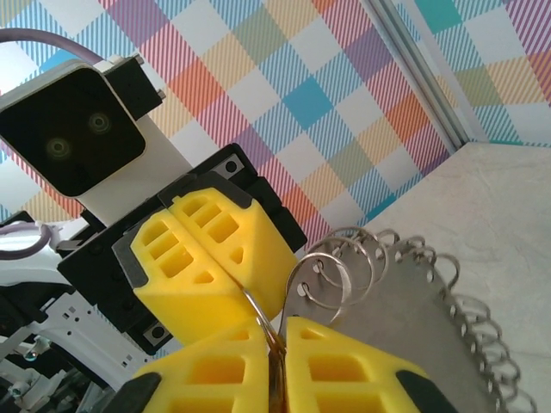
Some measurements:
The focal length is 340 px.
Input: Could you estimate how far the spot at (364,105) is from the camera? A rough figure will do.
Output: Roughly 78 centimeters
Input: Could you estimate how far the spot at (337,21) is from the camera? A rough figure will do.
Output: Roughly 73 centimeters
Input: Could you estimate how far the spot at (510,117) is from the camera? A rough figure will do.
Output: Roughly 64 centimeters
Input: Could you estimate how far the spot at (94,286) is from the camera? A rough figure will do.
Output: Roughly 15 centimeters
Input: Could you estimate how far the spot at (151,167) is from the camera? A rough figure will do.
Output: Roughly 16 centimeters
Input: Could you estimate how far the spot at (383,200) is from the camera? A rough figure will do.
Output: Roughly 85 centimeters
